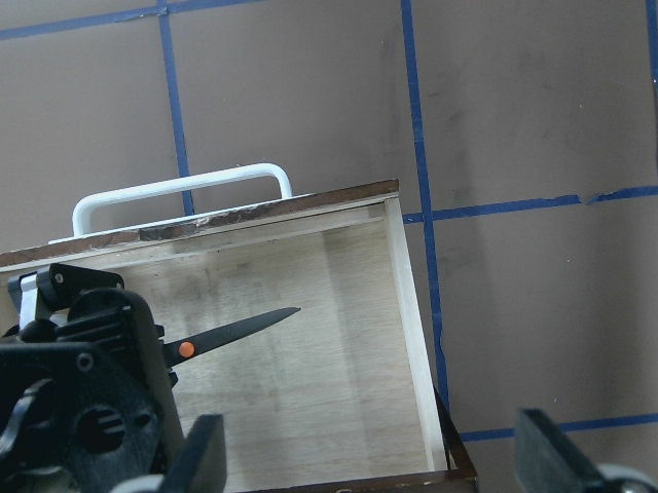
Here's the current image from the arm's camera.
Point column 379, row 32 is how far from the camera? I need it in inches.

~19 in

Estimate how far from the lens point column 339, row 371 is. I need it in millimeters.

~379 mm

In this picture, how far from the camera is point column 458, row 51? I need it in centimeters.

~47 cm

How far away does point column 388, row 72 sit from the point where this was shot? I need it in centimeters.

~48 cm

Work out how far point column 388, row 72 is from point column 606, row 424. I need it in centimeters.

~43 cm

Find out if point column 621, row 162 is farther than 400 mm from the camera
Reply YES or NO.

YES

